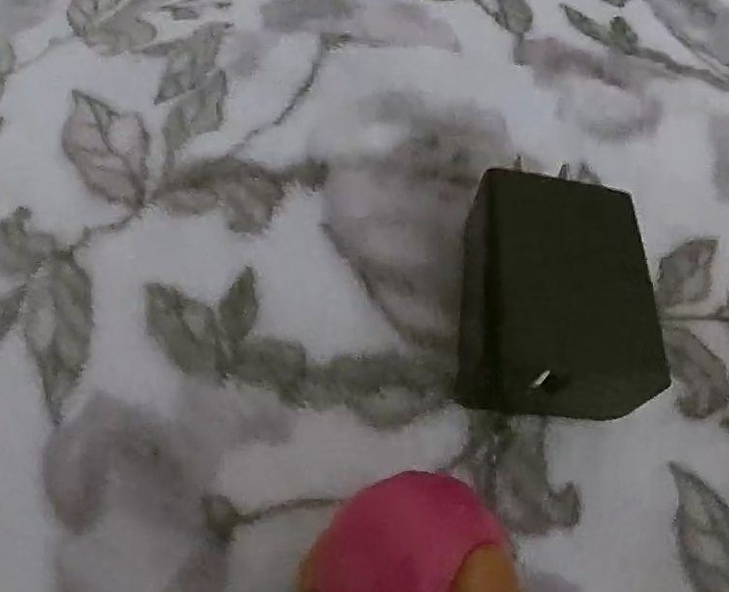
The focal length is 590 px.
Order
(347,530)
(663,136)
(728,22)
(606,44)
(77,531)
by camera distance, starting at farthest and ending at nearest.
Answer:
(728,22) > (606,44) > (663,136) > (77,531) > (347,530)

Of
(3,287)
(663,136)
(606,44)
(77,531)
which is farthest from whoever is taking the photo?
(606,44)

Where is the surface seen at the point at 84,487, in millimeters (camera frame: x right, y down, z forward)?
(-66, 40, 121)

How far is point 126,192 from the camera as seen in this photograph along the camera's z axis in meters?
0.157

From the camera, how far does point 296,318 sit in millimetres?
141

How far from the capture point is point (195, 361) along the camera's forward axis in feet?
0.443

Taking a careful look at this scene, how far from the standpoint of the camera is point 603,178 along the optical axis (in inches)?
6.58

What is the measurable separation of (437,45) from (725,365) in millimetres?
135

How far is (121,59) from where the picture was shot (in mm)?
183

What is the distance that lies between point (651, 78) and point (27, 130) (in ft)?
0.706

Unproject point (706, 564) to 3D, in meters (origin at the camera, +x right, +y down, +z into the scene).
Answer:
(0.087, 0.063, 0.119)

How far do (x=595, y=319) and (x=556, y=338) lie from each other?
1.1 centimetres

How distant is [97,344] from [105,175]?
54 mm

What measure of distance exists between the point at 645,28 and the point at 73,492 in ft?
0.847

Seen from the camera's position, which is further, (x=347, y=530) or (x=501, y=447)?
(x=501, y=447)

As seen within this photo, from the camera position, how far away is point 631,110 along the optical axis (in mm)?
179

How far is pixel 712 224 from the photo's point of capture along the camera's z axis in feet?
0.541

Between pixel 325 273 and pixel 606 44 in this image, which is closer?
pixel 325 273

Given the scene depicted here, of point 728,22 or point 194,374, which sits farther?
point 728,22

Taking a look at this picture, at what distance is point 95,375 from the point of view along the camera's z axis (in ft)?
0.435

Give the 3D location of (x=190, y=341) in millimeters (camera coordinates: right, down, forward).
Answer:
(-41, 9, 137)

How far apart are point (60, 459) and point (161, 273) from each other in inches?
2.05

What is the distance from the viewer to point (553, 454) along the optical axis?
130 mm
